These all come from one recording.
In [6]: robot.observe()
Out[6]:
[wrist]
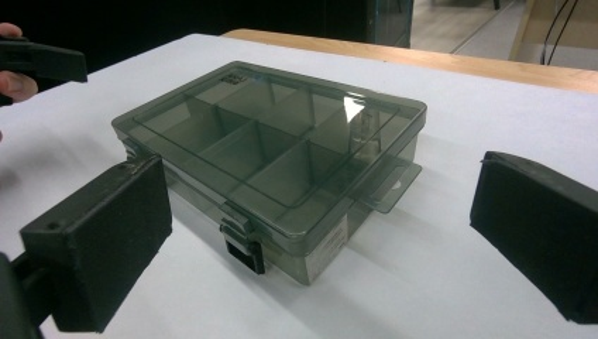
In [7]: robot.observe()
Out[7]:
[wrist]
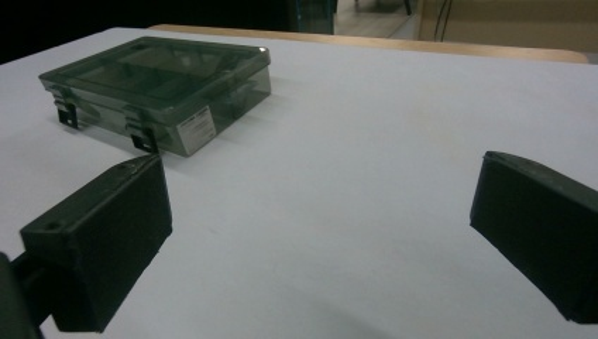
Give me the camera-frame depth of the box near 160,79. 11.3 inches
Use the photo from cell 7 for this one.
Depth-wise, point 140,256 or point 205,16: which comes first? Point 140,256
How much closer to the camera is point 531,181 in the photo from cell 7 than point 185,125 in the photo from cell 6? 6.2 inches
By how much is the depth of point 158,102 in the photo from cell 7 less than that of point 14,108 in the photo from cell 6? 6.9 inches
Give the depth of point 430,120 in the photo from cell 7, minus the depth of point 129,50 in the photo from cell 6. -25.8 inches
